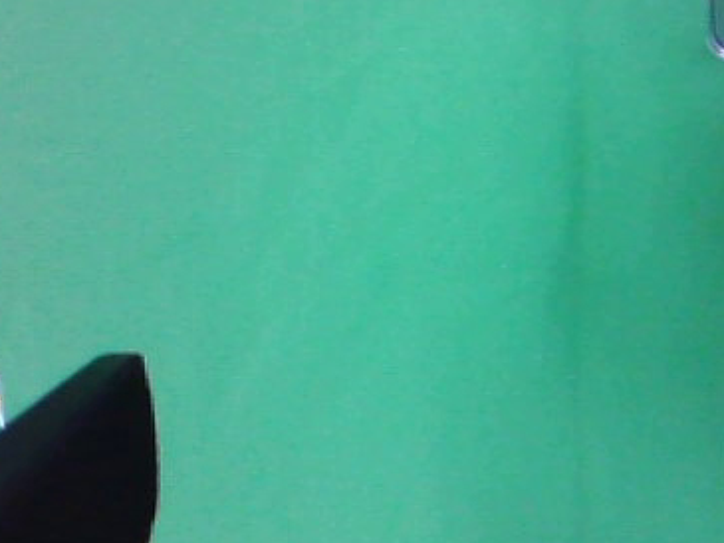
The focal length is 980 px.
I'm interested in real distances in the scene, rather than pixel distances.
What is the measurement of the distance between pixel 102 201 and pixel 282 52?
0.316 ft

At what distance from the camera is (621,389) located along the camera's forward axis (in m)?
0.342

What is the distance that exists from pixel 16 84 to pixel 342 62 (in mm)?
143

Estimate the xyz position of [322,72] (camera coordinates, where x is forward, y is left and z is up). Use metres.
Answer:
(0.374, 0.016, 0.077)

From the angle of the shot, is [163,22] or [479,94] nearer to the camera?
[479,94]

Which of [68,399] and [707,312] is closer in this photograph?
[68,399]

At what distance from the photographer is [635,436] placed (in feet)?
1.121

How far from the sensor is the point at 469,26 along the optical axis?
1.164 ft

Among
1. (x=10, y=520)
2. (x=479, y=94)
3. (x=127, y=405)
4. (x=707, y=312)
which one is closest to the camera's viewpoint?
(x=10, y=520)

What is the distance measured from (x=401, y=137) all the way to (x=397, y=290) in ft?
0.188

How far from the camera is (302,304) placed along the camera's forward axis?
1.246 feet

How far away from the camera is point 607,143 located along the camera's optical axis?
34.0 cm

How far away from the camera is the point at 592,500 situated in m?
0.348

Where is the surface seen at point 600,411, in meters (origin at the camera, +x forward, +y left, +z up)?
(0.345, -0.083, -0.049)

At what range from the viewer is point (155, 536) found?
15.88 inches

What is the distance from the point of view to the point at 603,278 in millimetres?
342

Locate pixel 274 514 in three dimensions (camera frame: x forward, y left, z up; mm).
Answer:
(387, 32, -90)

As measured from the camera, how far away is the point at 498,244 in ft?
1.162

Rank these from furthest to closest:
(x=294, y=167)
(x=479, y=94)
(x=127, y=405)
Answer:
1. (x=294, y=167)
2. (x=479, y=94)
3. (x=127, y=405)

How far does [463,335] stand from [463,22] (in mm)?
116

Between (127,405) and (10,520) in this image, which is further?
(127,405)

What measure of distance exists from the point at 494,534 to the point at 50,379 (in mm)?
188
